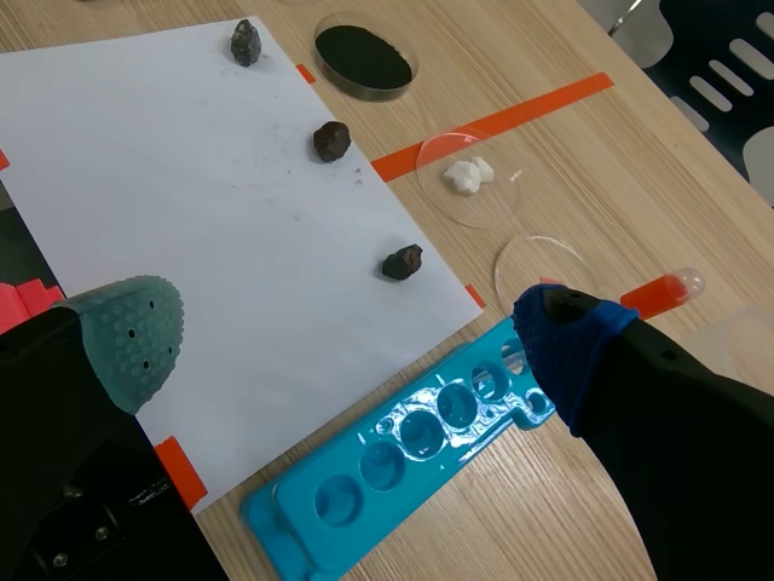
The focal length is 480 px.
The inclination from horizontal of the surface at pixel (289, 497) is 6 deg.
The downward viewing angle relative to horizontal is 60 deg.
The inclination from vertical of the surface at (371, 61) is 88 deg.
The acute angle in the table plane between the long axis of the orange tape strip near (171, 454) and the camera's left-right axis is 53 deg.
